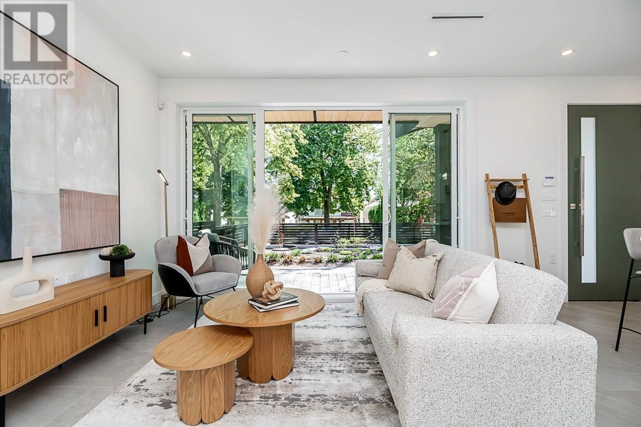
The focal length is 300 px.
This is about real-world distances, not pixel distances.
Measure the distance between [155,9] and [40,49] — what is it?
846 millimetres

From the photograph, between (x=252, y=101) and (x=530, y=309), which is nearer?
(x=530, y=309)

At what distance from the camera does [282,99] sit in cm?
368

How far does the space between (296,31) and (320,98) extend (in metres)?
1.02

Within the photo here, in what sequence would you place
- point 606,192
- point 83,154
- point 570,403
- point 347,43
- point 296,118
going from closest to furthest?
point 570,403
point 83,154
point 347,43
point 606,192
point 296,118

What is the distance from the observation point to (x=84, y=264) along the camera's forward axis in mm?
2455

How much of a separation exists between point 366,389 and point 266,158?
213 inches

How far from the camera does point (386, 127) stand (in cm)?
380

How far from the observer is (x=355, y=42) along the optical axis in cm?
289

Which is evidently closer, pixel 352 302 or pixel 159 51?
pixel 159 51

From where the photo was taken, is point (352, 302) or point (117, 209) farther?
point (352, 302)

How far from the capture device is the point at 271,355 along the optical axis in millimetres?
1894

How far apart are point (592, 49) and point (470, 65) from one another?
3.57ft

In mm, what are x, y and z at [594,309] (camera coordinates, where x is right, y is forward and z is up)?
(2996, 3332, -1055)

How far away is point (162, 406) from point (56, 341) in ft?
2.38

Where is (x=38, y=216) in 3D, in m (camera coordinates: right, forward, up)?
(-1.87, 2.02, -0.02)

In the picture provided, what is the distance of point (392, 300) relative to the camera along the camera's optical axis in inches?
86.7

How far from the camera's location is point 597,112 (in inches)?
144

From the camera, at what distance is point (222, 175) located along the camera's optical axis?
383 cm

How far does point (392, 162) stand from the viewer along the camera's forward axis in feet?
12.4

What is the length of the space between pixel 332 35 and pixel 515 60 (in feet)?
6.69

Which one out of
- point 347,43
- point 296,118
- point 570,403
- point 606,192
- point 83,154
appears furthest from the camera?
point 296,118

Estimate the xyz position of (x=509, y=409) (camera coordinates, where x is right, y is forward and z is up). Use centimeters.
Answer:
(75, 121, -78)
